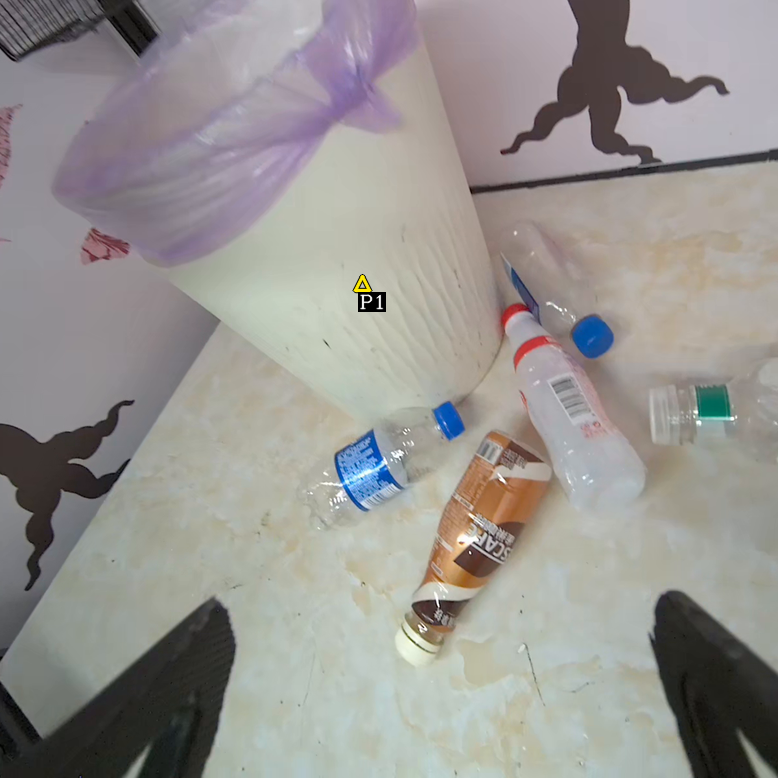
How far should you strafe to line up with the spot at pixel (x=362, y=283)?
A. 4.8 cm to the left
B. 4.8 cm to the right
A
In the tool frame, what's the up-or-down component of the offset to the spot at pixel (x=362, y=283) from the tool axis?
0.5 cm up
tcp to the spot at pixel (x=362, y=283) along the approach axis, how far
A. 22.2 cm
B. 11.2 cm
A
